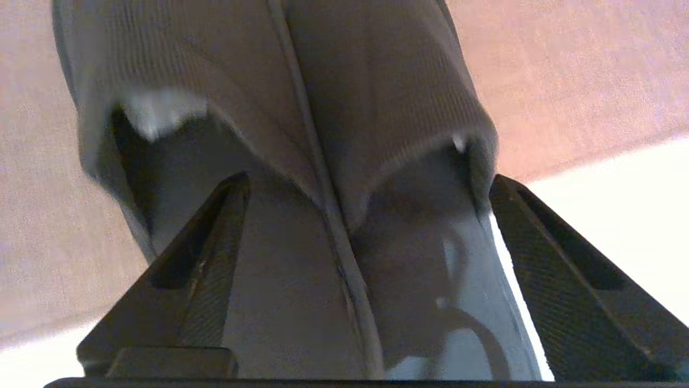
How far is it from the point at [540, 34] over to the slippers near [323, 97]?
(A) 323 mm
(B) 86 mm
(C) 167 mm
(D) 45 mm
(C)
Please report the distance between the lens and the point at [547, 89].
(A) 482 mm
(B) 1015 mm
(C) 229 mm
(C)
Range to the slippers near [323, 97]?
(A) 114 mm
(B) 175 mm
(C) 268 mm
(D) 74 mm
(B)
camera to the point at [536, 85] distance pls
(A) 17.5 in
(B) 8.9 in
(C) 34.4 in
(B)
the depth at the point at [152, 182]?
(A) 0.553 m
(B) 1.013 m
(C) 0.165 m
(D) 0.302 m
(C)
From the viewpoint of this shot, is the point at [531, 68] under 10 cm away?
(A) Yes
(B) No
(B)
